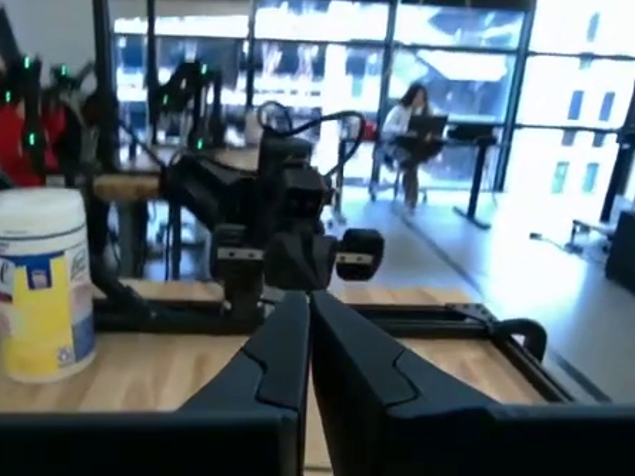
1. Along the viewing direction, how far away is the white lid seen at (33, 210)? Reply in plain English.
0.5 m, roughly.
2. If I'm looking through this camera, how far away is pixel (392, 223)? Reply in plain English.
Approximately 3.8 m.
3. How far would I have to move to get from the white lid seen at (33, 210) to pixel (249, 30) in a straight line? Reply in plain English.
Around 4.0 m, point to point.
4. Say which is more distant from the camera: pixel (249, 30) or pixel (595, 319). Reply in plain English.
Pixel (249, 30) is the farther one.
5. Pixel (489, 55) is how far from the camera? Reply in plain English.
4.4 m or so.
